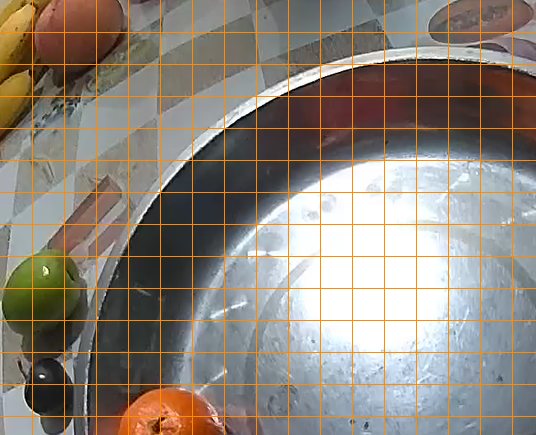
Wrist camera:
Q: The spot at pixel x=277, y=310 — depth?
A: 7.6 in
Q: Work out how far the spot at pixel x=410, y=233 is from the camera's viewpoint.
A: 7.2 in
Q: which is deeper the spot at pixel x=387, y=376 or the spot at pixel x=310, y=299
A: the spot at pixel x=310, y=299
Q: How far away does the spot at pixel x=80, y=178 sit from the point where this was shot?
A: 11.9 in
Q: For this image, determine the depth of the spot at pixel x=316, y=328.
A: 7.2 in
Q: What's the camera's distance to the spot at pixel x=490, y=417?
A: 5.5 in
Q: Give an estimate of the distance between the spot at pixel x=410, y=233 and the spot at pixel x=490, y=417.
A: 2.9 in
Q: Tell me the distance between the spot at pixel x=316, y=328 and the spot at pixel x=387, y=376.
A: 1.3 in
